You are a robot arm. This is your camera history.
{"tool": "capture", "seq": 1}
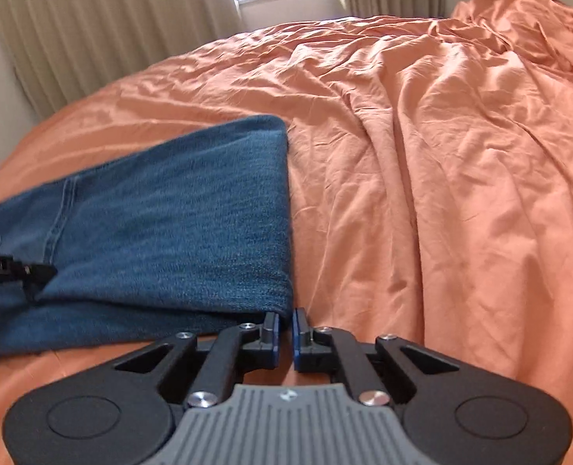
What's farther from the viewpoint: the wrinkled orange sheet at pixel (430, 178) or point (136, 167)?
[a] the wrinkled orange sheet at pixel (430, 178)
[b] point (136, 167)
b
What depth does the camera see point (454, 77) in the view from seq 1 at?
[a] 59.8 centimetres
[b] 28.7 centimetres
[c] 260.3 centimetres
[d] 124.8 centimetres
b
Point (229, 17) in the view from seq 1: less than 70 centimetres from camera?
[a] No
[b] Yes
a
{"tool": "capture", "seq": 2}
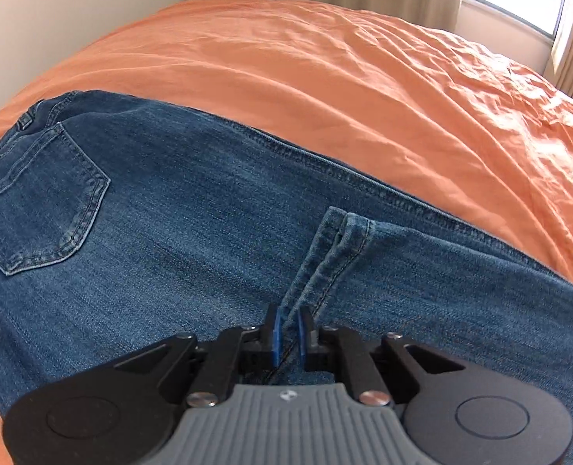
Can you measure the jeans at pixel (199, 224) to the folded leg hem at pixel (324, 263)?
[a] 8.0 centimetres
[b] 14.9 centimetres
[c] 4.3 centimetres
a
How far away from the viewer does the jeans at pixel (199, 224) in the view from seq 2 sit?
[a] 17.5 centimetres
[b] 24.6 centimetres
a
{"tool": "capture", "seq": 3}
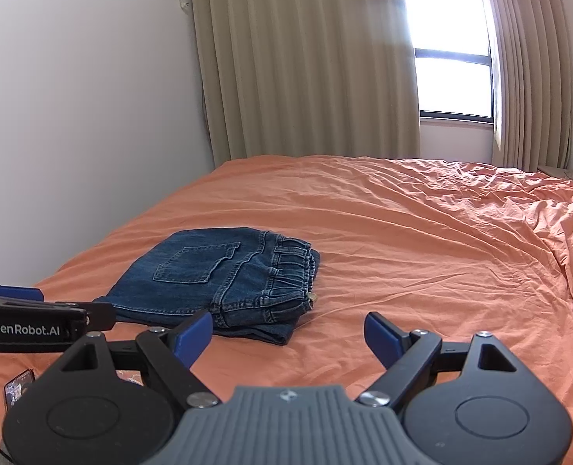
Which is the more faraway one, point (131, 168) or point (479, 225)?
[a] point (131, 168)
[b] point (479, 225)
a
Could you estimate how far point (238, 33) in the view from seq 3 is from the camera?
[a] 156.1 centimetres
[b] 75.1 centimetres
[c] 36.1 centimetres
a
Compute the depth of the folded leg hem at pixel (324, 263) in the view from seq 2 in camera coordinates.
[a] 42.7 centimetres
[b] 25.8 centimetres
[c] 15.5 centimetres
c
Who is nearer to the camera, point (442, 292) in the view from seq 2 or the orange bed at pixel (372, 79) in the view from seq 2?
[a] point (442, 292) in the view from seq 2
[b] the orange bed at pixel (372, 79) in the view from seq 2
a
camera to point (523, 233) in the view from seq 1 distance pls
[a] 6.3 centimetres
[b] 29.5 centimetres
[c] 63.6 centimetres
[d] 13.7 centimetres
d
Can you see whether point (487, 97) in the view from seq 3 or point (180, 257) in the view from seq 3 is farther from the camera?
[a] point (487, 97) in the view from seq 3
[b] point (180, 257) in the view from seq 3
a
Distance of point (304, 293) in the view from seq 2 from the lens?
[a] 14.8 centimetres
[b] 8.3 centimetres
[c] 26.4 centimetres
a
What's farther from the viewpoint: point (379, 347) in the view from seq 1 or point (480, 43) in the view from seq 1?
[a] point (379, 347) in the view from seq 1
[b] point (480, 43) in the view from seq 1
b
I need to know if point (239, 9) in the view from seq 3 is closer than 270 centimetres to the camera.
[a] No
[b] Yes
b
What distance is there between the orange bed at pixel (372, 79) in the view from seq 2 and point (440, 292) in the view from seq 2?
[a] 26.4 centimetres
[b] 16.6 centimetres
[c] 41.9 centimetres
a
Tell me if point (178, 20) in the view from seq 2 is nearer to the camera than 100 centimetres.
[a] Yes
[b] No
a
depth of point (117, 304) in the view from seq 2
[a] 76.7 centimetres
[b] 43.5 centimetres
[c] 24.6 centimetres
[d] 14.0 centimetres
d
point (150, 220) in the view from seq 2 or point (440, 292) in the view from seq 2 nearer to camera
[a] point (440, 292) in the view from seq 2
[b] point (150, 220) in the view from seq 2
a
